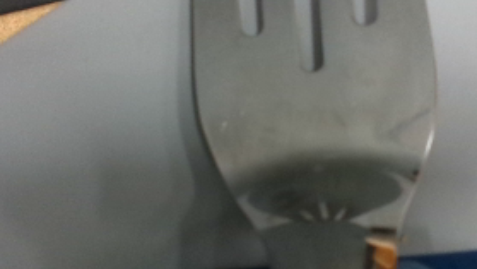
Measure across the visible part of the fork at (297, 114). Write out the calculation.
True size ≈ 4.0 cm
Edge pixels: (199, 116), (433, 112)
Size in pixels = √((433 - 199)² + (116 - 112)²) = 234 px
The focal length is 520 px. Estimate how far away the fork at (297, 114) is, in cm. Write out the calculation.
Depth = focal length · true size / size in pixels = 520 · 4.0 / 234 = 8.9 cm
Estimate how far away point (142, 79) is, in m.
0.096
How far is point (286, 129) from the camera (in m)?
0.087
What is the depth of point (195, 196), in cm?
9.1
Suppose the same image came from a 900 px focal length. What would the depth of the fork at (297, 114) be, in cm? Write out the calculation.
Depth = focal length · true size / size in pixels = 900 · 4.0 / 234 = 15.4 cm
